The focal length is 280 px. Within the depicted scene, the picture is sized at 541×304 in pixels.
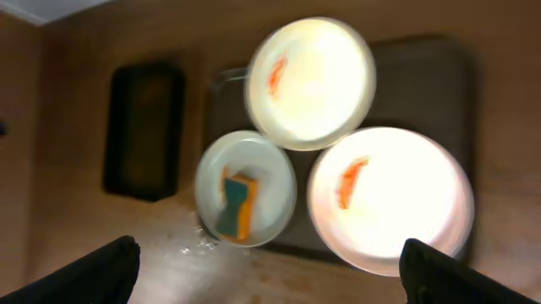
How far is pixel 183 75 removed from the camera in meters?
0.550

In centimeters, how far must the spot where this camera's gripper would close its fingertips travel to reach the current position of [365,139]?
30.4

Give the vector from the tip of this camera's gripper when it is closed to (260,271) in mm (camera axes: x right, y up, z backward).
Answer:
(-12, -160, -346)

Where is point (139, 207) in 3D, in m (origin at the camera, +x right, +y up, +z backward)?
(-0.275, -0.120, -0.582)

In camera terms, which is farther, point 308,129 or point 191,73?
point 191,73

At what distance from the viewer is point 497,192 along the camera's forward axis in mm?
311

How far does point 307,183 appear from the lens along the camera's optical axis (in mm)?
416

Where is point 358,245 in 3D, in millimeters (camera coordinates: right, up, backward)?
(123, -128, -372)

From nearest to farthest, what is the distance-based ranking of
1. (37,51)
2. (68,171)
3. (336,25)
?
(336,25)
(68,171)
(37,51)

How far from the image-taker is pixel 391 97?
0.369m

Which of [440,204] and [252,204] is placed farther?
[252,204]

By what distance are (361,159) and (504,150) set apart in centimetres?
15.7

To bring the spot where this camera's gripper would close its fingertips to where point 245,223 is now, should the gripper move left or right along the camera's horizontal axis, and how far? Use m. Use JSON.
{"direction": "left", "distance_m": 0.036}

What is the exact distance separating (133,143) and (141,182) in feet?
0.297

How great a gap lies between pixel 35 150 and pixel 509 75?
1087 mm

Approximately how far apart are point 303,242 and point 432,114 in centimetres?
25.1

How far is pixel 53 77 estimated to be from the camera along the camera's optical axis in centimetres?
78.9

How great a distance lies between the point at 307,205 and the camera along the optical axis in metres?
0.413

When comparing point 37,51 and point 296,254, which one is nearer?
point 296,254

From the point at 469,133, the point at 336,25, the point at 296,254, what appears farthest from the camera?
the point at 296,254

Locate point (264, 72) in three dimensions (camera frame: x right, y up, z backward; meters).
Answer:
(-0.006, 0.125, -0.436)

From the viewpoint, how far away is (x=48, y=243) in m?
0.733

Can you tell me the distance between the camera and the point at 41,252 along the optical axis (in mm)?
745

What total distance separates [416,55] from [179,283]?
54.6 cm

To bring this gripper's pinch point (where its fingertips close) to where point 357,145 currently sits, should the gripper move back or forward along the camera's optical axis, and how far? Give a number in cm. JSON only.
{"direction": "forward", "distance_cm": 27.8}

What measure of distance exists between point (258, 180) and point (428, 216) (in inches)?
9.63

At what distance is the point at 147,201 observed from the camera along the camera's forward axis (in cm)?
56.7
